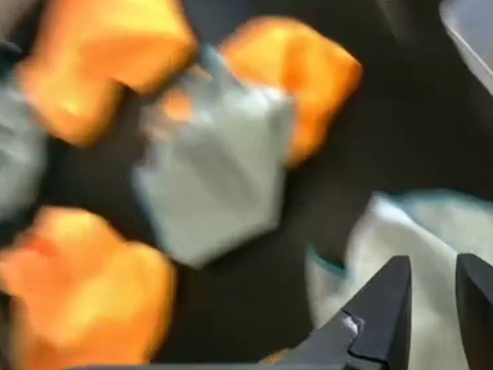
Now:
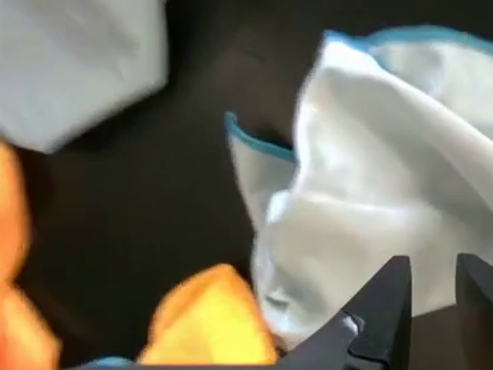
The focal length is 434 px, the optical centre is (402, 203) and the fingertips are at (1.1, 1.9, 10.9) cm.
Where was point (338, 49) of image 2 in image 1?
[381, 203]
